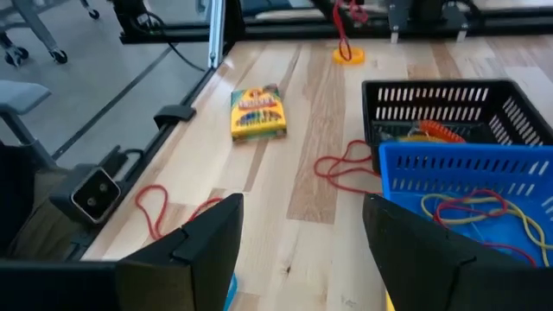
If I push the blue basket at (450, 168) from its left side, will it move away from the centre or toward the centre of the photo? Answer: away from the centre
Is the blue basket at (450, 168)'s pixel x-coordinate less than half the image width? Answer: no
